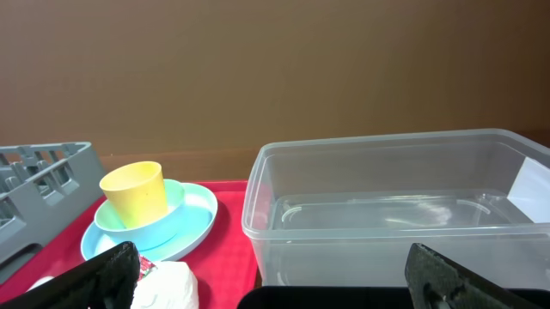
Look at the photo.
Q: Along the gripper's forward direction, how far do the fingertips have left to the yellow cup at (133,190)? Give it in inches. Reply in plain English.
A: Ignoring sideways offset, the yellow cup at (133,190) is ahead of the fingertips along the gripper's pointing direction by 8.4 inches.
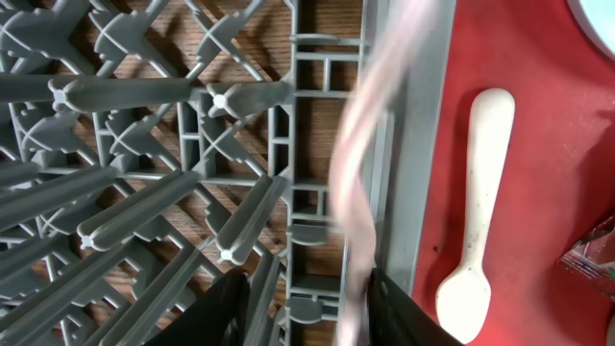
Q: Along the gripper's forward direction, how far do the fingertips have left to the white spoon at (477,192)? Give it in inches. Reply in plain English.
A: Ignoring sideways offset, the white spoon at (477,192) is ahead of the fingertips along the gripper's pointing direction by 3.3 inches.
